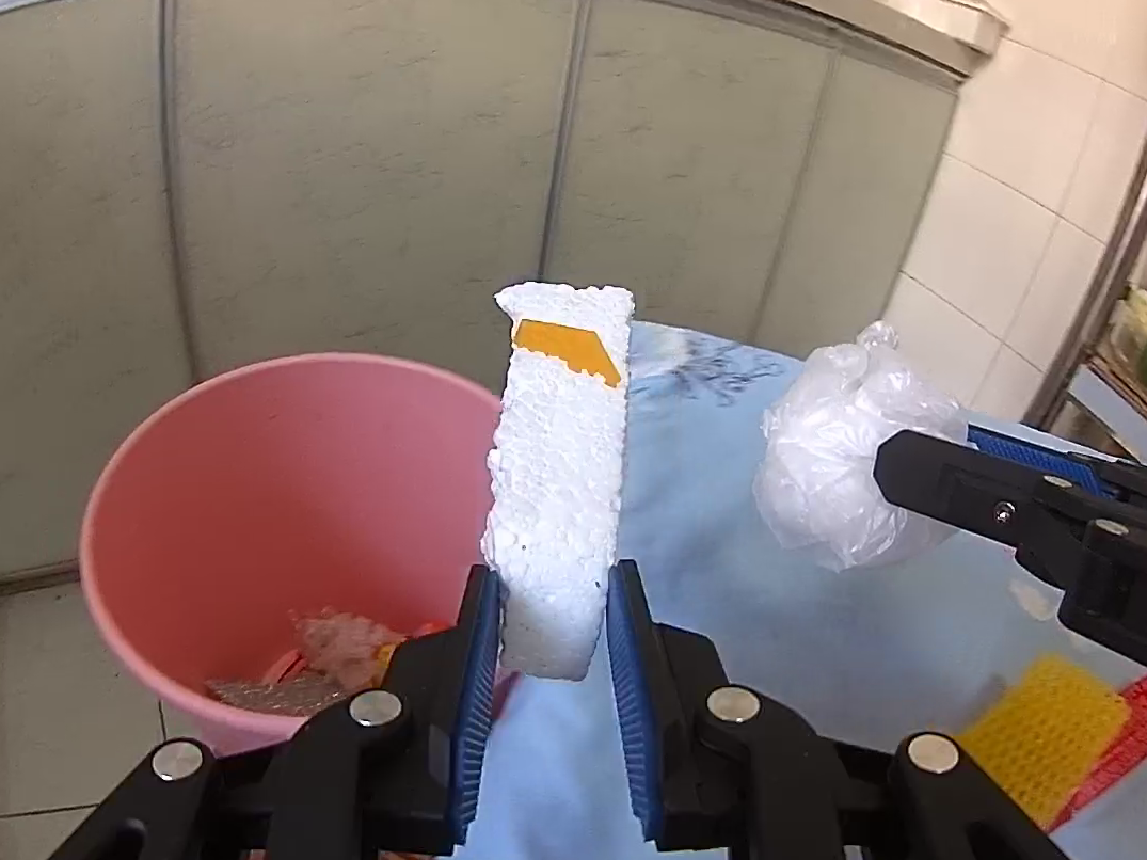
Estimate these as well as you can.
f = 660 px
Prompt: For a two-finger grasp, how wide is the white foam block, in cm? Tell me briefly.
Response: Just about 2.6 centimetres.

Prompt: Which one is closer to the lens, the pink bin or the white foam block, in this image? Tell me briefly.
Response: That would be the white foam block.

